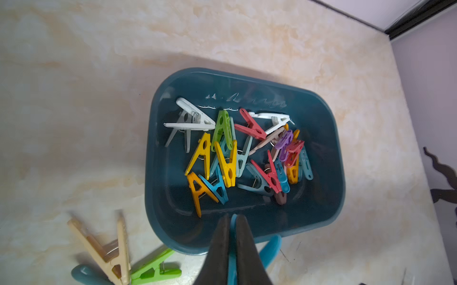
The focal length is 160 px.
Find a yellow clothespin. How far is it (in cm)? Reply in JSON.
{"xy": [202, 150], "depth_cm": 20.0}
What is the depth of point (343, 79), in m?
0.380
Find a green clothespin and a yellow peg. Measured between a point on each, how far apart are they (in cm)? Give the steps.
Green clothespin: at (222, 129), depth ≈ 21.4 cm
Yellow peg: at (227, 167), depth ≈ 19.7 cm
Offset across the image ≈ 4.6 cm
Depth offset = 21.4 − 19.7 = 1.7 cm
Distance = √(offset across the image² + depth offset²) = √(4.6² + 1.7²) = 4.9 cm
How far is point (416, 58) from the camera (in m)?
0.528
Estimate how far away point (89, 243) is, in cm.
15.0
